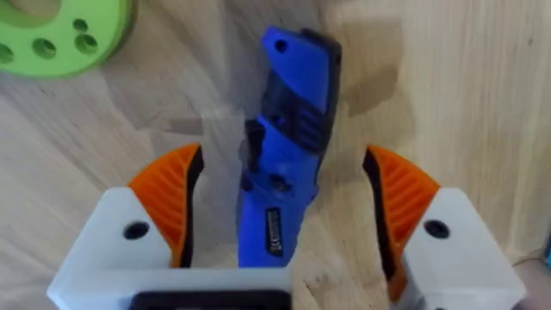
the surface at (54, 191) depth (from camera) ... 224 millimeters.
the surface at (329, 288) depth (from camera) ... 351 millimeters.
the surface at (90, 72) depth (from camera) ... 185 millimeters.
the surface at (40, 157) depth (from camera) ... 208 millimeters.
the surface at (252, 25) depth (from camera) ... 188 millimeters.
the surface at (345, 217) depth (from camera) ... 294 millimeters.
